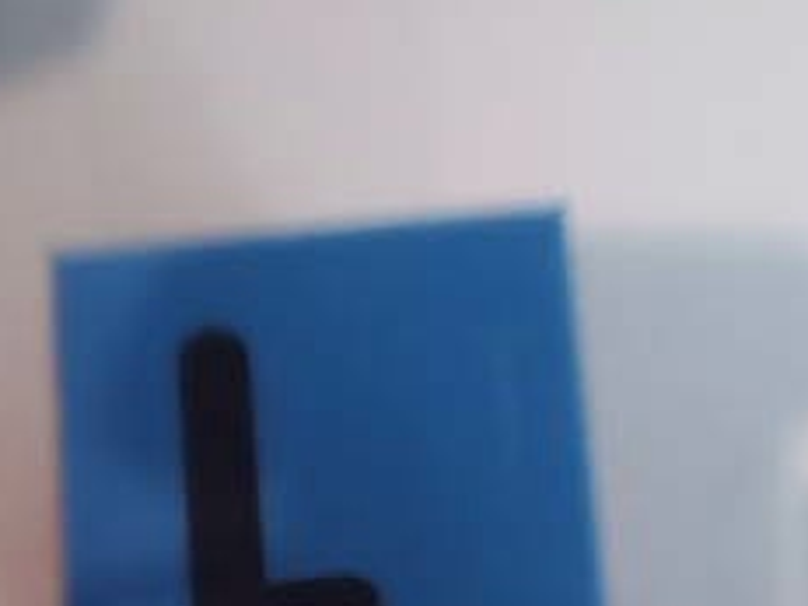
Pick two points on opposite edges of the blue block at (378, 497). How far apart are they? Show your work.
True size: about 4.7 cm
Edges: (66, 525), (585, 479)
Apparent size = sqrt((585 - 66)^2 + (525 - 479)^2) = 521 px
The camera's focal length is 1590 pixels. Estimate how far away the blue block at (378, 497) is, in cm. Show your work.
Depth = focal length * true size / apparent size = 1590 * 4.7 / 521 = 14.3 cm
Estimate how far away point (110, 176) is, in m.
0.251
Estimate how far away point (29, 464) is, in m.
0.240
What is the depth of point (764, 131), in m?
0.263
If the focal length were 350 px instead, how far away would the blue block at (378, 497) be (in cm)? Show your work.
Depth = focal length * true size / apparent size = 350 * 4.7 / 521 = 3.2 cm
